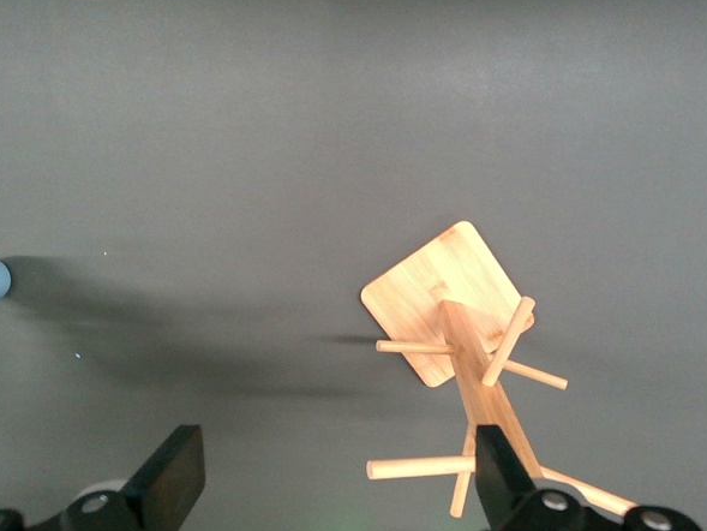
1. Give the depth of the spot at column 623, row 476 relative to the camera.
About 61.4 centimeters from the camera.
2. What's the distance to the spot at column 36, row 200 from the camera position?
Its depth is about 58.0 centimeters.
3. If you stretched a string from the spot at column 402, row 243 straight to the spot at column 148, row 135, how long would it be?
Close to 32.8 centimeters.
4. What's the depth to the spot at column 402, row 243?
It's about 56.4 centimeters away.
